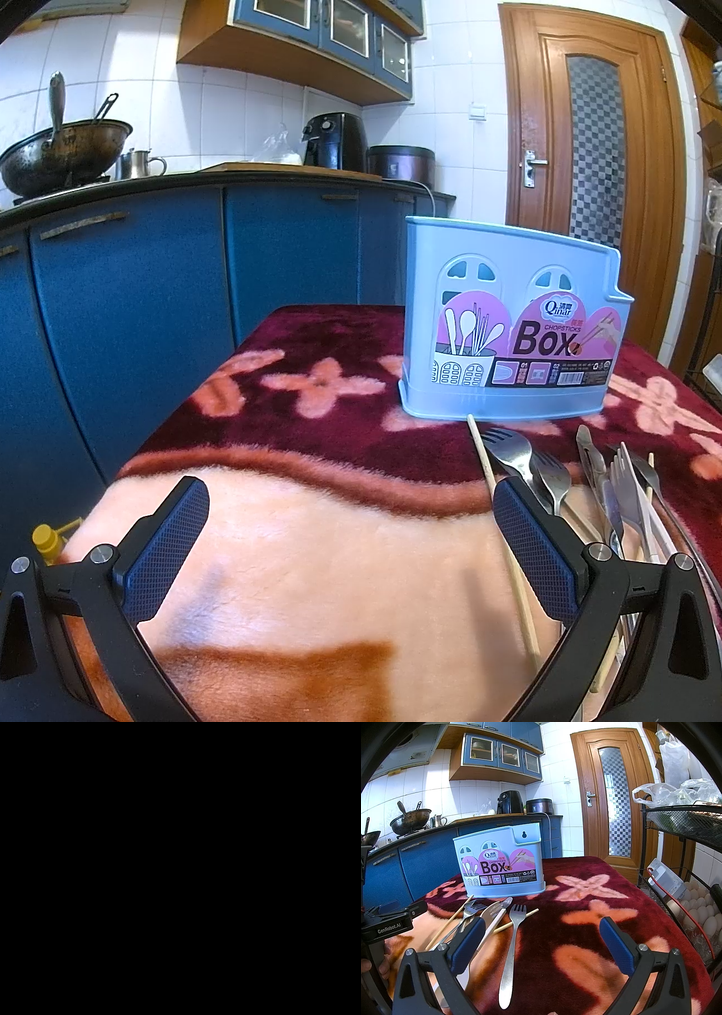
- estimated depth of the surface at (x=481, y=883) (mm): 279
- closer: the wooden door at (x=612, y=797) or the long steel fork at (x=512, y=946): long steel fork
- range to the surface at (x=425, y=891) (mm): 553
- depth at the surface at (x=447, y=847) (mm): 631
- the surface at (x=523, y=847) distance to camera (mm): 253
